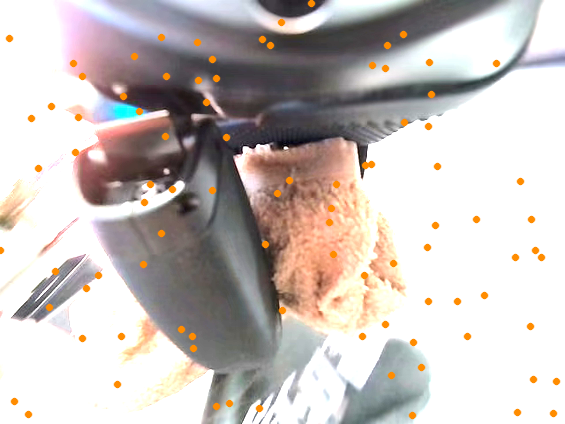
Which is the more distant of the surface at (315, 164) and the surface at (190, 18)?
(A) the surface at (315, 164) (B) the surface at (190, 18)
A
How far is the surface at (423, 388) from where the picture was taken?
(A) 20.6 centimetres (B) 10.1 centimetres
B
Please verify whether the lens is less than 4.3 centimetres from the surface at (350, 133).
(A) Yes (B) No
B
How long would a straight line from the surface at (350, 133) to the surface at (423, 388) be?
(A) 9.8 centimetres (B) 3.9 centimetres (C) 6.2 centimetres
A
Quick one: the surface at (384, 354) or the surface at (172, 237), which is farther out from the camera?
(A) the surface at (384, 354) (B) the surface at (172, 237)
A
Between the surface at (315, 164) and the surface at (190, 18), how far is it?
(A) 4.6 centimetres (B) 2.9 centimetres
A
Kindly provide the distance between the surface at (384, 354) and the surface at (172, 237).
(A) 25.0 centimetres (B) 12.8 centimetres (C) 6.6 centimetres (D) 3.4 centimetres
B
